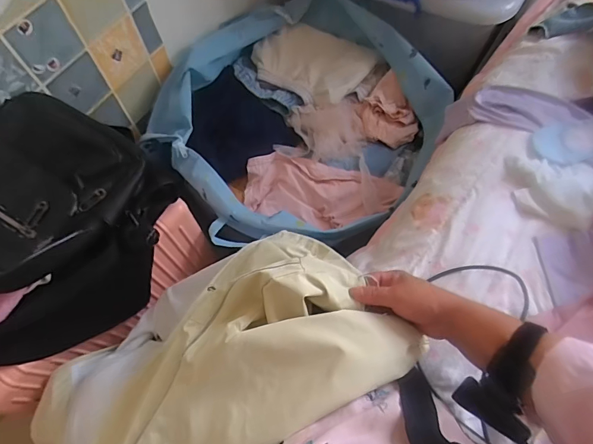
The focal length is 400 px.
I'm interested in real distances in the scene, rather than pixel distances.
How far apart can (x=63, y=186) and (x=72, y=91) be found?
24.7 centimetres

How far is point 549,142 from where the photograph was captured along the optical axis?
0.629 meters

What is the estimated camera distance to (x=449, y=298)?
1.344 ft

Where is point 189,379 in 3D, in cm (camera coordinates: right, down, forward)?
(-11.3, 16.6, 42.2)

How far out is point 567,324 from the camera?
1.701 ft

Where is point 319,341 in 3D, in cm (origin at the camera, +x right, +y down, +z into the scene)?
(2.3, 12.1, 40.3)

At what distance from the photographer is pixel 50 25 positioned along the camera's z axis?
0.622 meters

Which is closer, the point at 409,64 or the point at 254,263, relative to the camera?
the point at 254,263

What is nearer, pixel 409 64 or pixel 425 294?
pixel 425 294

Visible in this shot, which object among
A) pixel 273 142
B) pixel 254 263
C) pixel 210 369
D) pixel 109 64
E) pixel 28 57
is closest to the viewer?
pixel 210 369

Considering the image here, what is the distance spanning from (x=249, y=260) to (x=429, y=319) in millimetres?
256

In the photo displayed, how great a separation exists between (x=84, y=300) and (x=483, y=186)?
62.6 centimetres

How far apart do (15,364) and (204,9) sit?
79.5 centimetres

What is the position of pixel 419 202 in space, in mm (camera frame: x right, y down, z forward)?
(191, -30, 623)

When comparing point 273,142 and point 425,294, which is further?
point 273,142

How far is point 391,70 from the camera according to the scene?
0.967 metres

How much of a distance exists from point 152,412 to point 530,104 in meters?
0.707

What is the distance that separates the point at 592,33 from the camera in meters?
0.729

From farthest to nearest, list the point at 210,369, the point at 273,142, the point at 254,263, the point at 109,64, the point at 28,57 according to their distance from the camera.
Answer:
1. the point at 273,142
2. the point at 109,64
3. the point at 28,57
4. the point at 254,263
5. the point at 210,369

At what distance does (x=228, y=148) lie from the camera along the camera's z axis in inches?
34.42

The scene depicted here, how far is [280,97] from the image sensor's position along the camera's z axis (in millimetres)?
978

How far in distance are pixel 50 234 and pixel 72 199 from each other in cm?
5.6

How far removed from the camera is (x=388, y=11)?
914 mm
